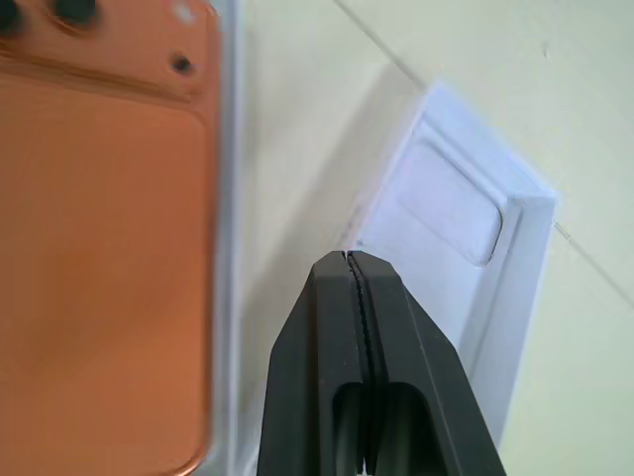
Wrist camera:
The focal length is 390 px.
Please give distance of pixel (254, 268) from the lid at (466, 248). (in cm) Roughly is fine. roughly 11 centimeters
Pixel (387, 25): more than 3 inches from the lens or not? Yes
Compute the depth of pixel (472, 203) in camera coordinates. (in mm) Estimated at 191 millimeters.
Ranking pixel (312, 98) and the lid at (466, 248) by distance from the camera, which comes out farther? The lid at (466, 248) is deeper.
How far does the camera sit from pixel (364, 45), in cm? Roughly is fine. Around 18 centimeters.
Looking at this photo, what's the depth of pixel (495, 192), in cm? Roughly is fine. Maybe 20 centimeters.
